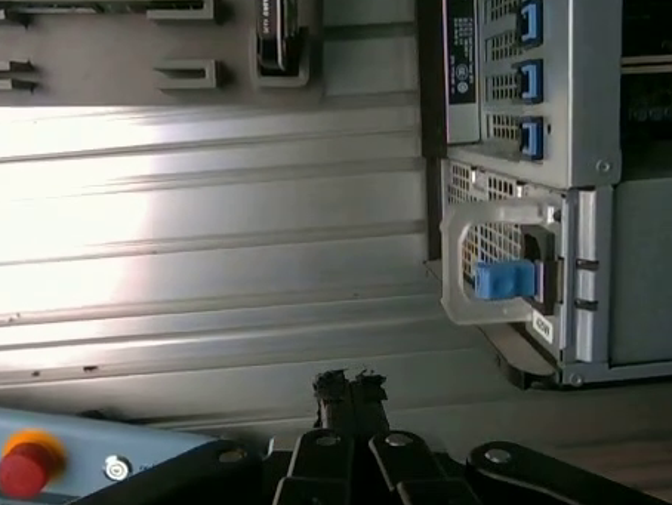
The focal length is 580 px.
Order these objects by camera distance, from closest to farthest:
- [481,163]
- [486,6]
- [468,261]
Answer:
[468,261] < [481,163] < [486,6]

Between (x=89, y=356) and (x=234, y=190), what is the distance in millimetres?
145

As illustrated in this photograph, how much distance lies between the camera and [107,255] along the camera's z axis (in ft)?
1.180

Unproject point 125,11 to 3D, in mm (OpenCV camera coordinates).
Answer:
(-118, -135, 315)

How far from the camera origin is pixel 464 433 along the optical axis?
398 millimetres

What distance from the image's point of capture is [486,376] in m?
0.390

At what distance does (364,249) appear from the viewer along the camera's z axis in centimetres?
36.6

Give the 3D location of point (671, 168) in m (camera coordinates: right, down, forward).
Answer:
(0.126, -0.032, 0.221)

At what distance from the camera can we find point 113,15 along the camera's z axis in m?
0.319

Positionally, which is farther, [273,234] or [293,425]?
[293,425]

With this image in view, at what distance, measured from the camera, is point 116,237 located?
1.170ft

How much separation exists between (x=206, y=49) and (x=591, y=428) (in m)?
0.349

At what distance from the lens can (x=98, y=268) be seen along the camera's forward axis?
36.1cm

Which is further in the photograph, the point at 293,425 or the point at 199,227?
the point at 293,425

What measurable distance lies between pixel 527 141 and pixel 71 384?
1.049 ft

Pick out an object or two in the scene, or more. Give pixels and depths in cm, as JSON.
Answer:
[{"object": "grey holder", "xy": [96, 45], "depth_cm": 32.3}, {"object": "slatted table", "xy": [172, 267], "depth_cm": 36.3}, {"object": "red stop button", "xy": [22, 467], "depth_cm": 32.6}]

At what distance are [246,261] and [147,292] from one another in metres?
0.066

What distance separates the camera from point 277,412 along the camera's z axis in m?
0.389
